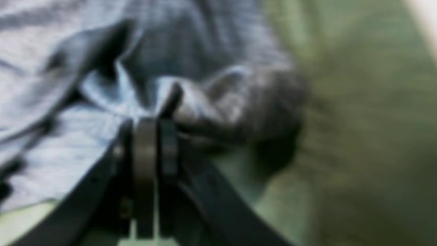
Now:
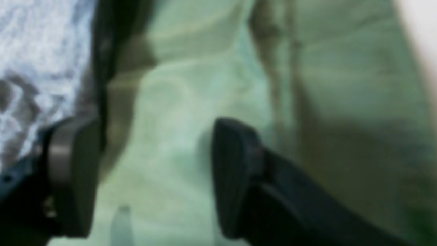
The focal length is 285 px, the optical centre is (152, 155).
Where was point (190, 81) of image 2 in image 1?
out of view
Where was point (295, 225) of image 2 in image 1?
on the gripper
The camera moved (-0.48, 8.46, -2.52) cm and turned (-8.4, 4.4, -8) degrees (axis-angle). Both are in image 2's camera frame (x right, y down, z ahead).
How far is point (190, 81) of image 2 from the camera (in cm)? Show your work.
Same point in image 1: out of view, so can't triangulate
Estimated depth ~ 17.0 cm
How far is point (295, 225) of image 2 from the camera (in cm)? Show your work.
Same point in image 1: it moves with the camera, so can't triangulate
Estimated depth ~ 6.5 cm
